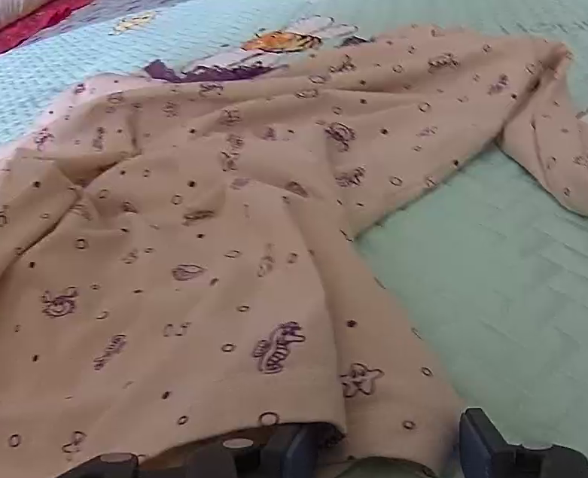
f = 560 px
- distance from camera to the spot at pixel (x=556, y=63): 292mm.
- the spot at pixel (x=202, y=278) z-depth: 202mm.
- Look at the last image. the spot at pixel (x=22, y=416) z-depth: 169mm.
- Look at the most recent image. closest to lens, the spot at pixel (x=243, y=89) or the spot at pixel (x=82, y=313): The spot at pixel (x=82, y=313).
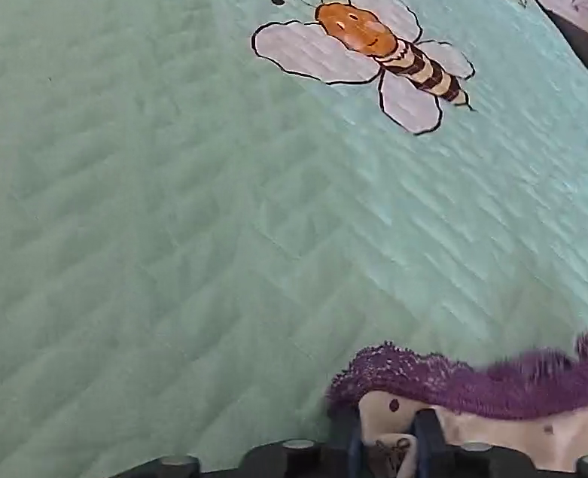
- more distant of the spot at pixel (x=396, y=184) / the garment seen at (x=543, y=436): The spot at pixel (x=396, y=184).
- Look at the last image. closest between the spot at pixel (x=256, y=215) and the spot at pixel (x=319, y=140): The spot at pixel (x=256, y=215).
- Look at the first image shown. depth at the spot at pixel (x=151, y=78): 483mm.
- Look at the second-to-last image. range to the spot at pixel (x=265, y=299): 173mm.
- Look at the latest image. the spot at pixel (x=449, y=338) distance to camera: 174mm.
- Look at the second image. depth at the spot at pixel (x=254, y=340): 148mm.
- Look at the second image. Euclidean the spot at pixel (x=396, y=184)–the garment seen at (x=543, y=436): 119mm.
